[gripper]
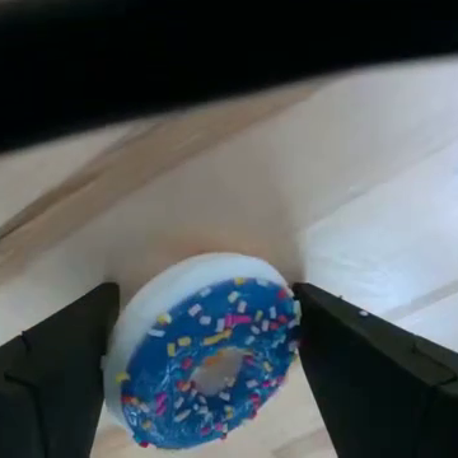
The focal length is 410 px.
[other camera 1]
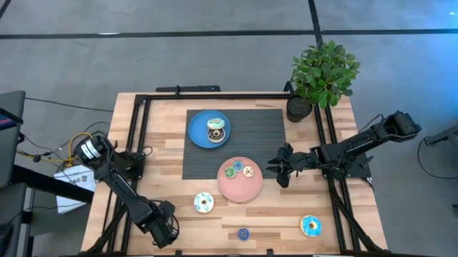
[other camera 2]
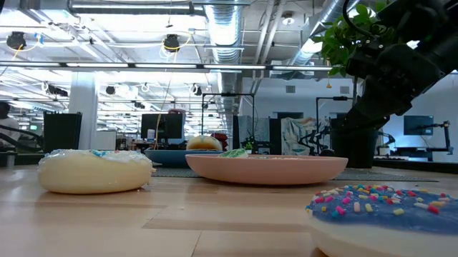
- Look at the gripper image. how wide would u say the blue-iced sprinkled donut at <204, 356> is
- 4.7 cm
